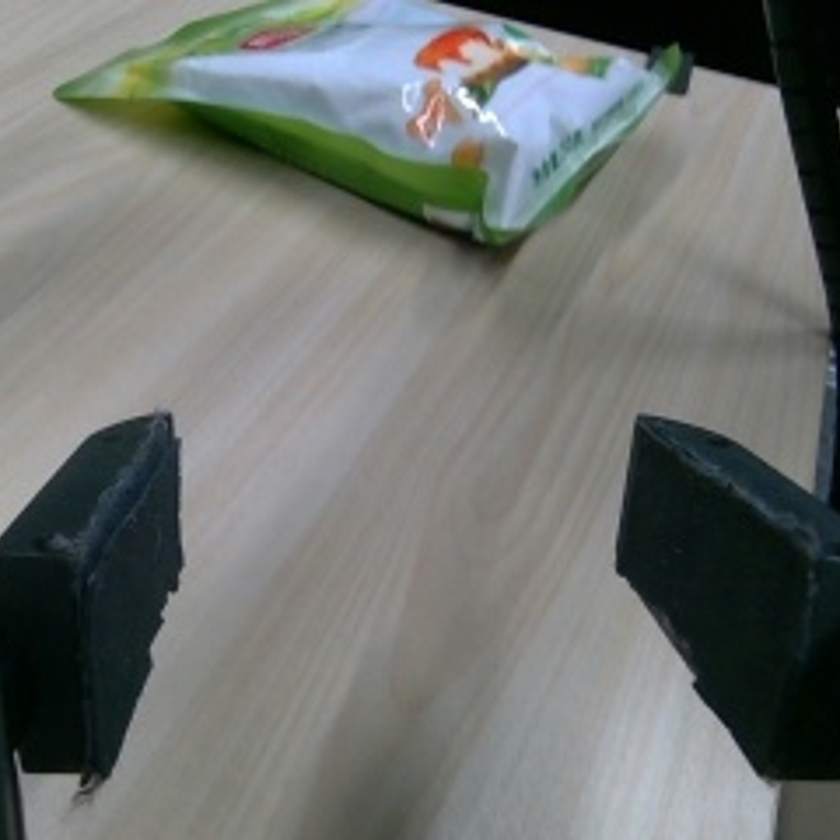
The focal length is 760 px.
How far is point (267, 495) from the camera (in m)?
0.182
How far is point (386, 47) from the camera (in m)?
0.255
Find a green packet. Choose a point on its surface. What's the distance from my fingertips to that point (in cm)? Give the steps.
Where the fingertips would meet: at (401, 470), depth ~ 11.4 cm
Green packet: at (411, 99), depth ~ 23.9 cm
Forward = object depth - fingertip depth = 23.9 - 11.4 = 12.5 cm
Right of the fingertips ~ 1.4 cm
Down from the fingertips ~ -10.9 cm
Total distance = sqrt(forward**2 + right**2 + down**2) = sqrt(12.5**2 + 1.4**2 + (-10.9)**2) = 16.6 cm
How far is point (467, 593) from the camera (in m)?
0.168
